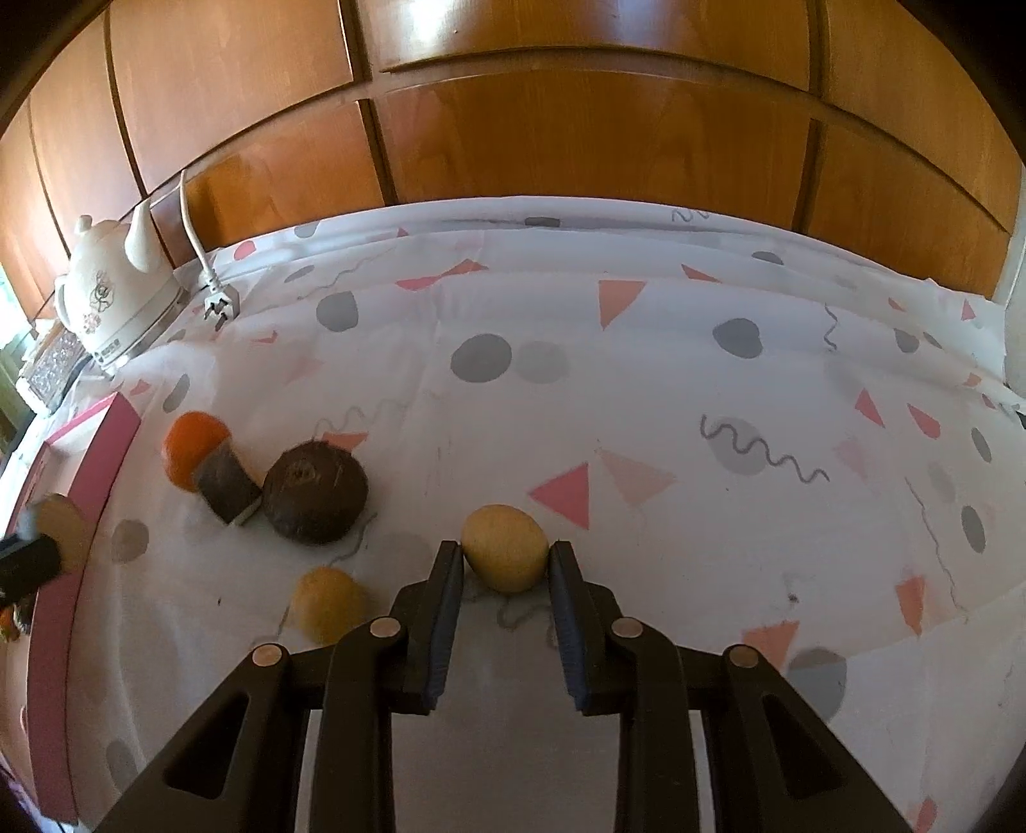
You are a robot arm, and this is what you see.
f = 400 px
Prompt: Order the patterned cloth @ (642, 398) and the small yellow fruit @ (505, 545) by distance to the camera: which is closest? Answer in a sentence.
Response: For the patterned cloth @ (642, 398) versus the small yellow fruit @ (505, 545), closer to the camera is the small yellow fruit.

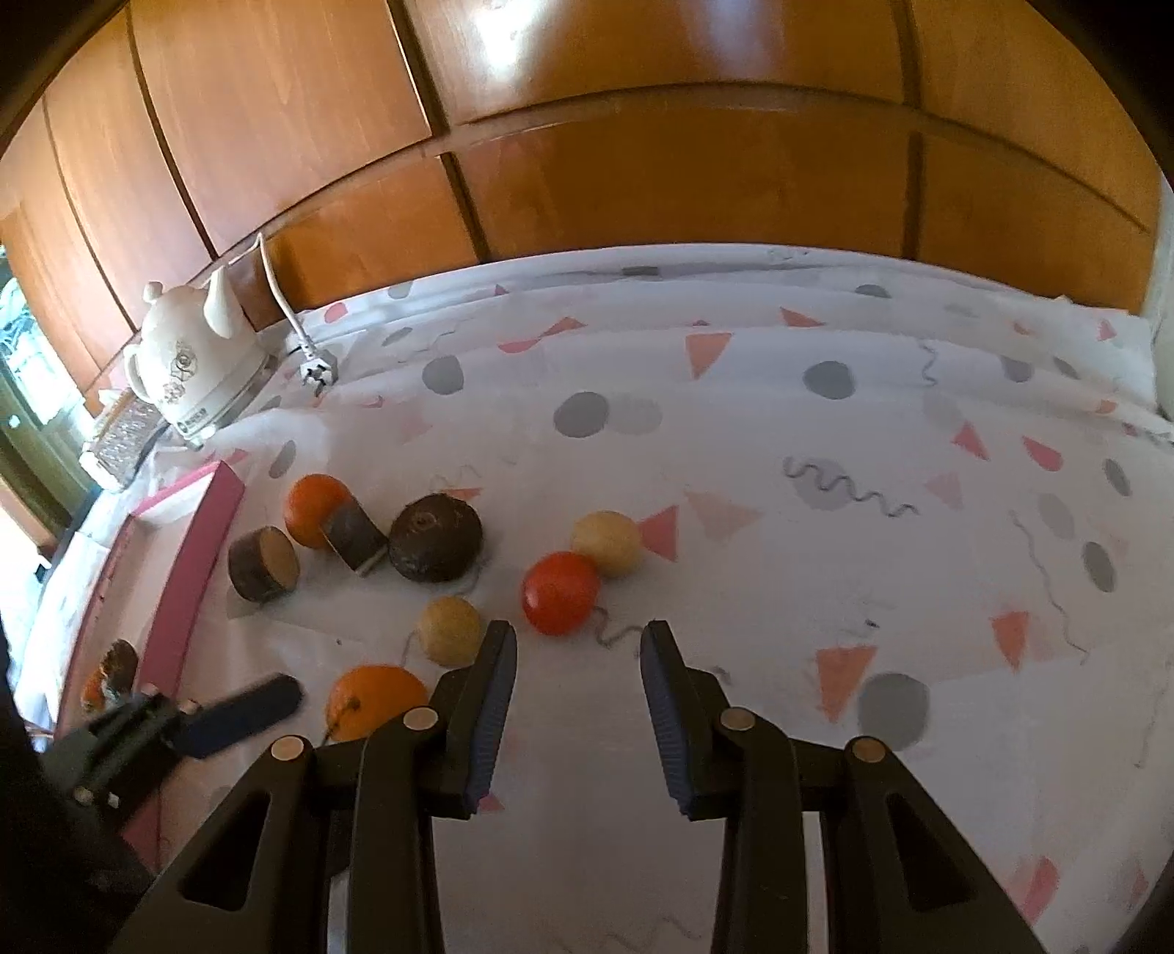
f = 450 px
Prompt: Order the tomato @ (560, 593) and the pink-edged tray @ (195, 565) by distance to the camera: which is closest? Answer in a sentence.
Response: For the tomato @ (560, 593) versus the pink-edged tray @ (195, 565), closer to the camera is the tomato.

